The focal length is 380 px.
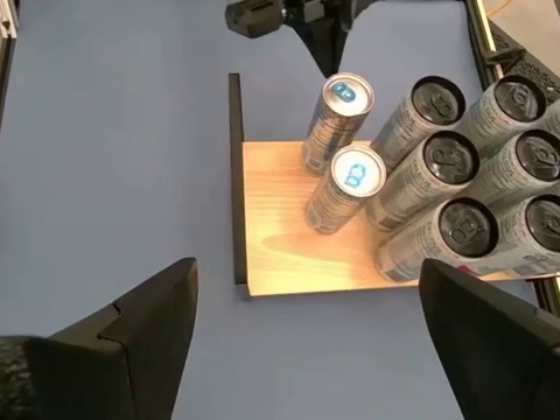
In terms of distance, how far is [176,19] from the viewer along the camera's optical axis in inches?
23.05

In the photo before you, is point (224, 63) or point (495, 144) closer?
point (495, 144)

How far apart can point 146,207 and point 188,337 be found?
16.82 inches

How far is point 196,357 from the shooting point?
445 millimetres

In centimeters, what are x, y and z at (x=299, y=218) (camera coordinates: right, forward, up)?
(2.4, 46.7, -1.1)

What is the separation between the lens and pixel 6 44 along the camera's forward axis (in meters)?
0.54

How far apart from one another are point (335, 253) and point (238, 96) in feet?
0.71

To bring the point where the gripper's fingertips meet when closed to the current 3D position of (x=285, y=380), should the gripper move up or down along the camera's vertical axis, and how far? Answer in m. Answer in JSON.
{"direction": "down", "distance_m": 0.186}

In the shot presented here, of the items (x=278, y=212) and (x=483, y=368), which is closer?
(x=483, y=368)

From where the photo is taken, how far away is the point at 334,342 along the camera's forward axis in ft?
1.54

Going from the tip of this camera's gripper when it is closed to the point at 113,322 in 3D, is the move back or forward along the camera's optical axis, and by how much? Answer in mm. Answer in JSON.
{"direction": "back", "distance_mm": 43}

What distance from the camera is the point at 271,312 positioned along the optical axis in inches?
18.59

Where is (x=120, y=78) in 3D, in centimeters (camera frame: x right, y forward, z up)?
(-23.1, 54.2, 19.0)

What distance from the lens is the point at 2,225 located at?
1.516ft

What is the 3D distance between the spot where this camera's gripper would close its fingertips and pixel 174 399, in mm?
48

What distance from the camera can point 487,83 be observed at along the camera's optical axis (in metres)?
0.61

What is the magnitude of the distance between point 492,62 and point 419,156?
403 mm

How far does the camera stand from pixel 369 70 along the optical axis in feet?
1.98

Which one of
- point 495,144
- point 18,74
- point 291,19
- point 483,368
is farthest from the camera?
point 18,74

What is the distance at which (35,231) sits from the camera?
465 millimetres

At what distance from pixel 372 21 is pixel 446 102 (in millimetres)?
344

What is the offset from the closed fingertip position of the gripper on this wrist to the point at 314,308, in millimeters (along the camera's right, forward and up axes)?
(34, 371, -107)

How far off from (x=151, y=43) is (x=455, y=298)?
0.60 m

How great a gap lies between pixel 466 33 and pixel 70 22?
645 millimetres

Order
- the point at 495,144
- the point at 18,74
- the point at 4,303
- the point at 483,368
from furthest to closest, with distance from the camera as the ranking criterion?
1. the point at 18,74
2. the point at 4,303
3. the point at 495,144
4. the point at 483,368

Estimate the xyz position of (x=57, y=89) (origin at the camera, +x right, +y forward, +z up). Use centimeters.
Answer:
(-31.4, 52.5, 17.0)

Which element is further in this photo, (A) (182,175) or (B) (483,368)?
(A) (182,175)
